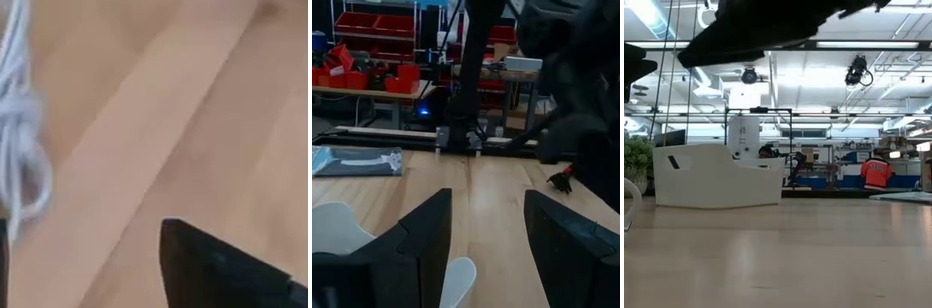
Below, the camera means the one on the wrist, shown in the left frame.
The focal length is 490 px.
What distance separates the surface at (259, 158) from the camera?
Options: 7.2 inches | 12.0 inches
12.0 inches

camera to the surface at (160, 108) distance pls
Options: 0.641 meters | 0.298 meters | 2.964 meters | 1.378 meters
0.298 meters

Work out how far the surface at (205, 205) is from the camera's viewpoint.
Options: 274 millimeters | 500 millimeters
274 millimeters

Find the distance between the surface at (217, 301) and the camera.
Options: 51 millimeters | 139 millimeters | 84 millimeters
84 millimeters

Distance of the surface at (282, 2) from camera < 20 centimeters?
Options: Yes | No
No

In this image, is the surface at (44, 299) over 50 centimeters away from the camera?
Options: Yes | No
No

